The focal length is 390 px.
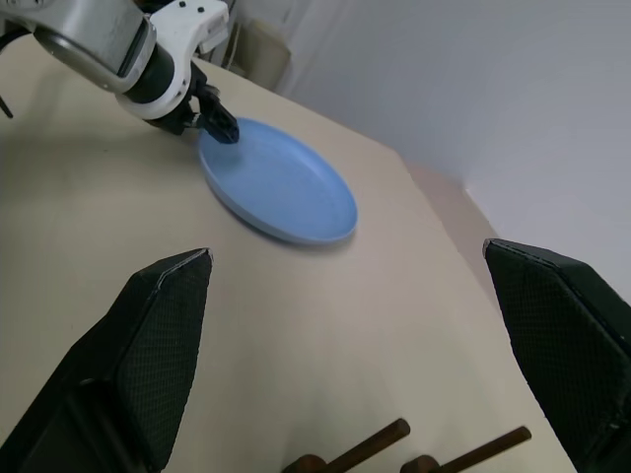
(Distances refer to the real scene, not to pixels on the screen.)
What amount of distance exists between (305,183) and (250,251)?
0.538ft

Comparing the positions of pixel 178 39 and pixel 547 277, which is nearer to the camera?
pixel 547 277

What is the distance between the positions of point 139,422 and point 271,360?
0.717 ft

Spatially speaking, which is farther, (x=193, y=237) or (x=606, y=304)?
(x=193, y=237)

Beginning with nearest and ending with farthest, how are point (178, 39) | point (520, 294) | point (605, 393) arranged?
point (605, 393), point (520, 294), point (178, 39)

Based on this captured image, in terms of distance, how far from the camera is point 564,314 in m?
0.070

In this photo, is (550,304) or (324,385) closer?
(550,304)

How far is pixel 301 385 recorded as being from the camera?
27.1 centimetres

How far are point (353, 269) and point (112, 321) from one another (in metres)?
0.353

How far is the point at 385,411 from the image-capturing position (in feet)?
0.959

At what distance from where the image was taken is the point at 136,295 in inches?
2.74

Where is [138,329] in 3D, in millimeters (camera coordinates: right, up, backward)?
(-28, -15, -63)

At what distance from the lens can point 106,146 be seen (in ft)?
1.115

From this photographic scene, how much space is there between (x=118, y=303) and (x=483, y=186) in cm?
81.4

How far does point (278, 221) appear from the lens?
38.5 cm

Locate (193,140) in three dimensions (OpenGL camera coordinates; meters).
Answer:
(-0.124, 0.102, -0.415)

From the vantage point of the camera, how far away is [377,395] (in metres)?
0.299

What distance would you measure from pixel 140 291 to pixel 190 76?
31.1cm

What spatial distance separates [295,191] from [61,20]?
0.901ft

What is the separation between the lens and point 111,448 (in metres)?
0.060

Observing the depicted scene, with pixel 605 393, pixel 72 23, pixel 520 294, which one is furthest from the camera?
pixel 72 23

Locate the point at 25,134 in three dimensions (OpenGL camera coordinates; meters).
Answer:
(-0.222, 0.079, -0.300)

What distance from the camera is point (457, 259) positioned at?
1.855 feet
